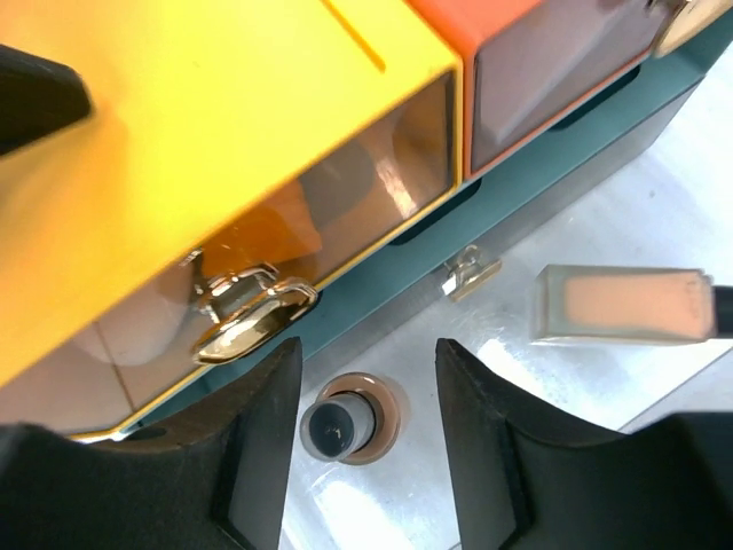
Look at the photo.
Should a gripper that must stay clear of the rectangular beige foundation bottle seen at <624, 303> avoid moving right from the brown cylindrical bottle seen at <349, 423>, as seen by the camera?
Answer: Yes
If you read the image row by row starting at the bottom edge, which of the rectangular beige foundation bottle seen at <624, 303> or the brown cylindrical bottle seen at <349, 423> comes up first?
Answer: The brown cylindrical bottle
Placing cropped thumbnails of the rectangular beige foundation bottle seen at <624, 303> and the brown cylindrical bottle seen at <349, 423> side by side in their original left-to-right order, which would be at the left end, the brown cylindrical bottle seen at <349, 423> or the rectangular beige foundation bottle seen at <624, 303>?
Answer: The brown cylindrical bottle
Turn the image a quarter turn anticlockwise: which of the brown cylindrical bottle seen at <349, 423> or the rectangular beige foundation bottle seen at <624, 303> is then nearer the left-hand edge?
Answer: The rectangular beige foundation bottle
